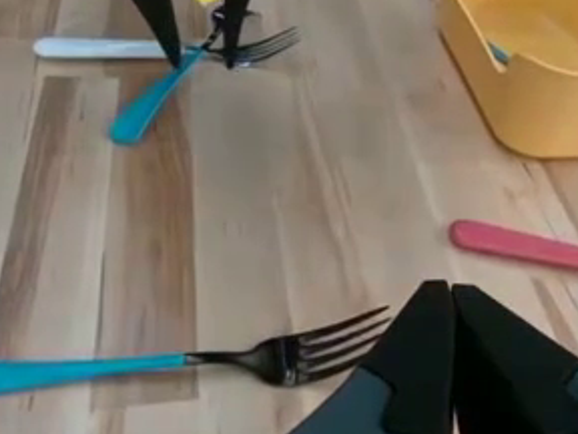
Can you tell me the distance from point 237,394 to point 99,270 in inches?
3.75

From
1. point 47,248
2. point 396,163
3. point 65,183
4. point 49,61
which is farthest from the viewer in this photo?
point 49,61

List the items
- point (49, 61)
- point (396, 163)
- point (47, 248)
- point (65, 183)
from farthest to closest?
point (49, 61)
point (396, 163)
point (65, 183)
point (47, 248)

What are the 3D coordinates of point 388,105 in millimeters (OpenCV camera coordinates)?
(69, -77, 443)

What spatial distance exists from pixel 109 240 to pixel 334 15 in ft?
0.894

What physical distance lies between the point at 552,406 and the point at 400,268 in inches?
11.35

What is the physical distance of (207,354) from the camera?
0.989ft

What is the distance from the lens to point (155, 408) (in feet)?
0.949

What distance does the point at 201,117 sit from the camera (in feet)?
1.375

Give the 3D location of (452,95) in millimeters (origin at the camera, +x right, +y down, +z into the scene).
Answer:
(119, -88, 457)

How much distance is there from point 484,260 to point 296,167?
12.4 centimetres

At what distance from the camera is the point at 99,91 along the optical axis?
1.400 feet

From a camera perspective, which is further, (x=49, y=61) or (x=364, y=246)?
(x=49, y=61)

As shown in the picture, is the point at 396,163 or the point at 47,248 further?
the point at 396,163

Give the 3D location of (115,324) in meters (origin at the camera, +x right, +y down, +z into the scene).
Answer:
(-0.077, 0.049, 0.315)

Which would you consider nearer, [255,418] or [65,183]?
[255,418]

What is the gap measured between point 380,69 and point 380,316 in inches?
8.50

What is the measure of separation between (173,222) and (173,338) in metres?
0.072

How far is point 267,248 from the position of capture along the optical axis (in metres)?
0.352

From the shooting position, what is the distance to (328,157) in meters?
0.402

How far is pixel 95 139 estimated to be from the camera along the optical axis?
1.302 feet

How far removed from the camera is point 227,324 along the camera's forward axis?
319 millimetres

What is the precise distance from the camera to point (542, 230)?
1.224 ft
